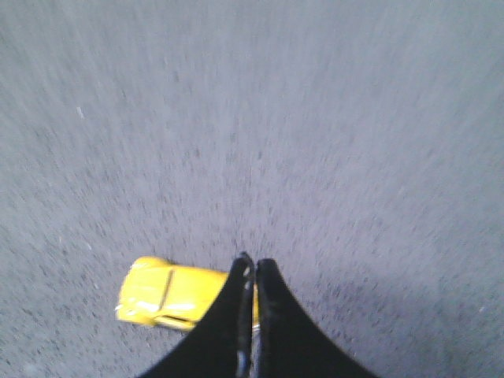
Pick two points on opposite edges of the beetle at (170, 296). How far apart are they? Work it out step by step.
True size ~ 4.5 cm
Opposite edges: (164, 325), (177, 264)
Size in the image = sqrt((177 - 164)**2 + (325 - 264)**2) = 62 px
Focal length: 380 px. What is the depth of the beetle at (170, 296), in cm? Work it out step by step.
Depth = focal length * true size / size in the image = 380 * 4.5 / 62 = 27.6 cm
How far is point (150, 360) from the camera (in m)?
0.281
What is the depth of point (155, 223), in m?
0.332
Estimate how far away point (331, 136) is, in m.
0.391
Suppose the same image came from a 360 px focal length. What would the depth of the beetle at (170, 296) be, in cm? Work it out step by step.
Depth = focal length * true size / size in the image = 360 * 4.5 / 62 = 26.1 cm
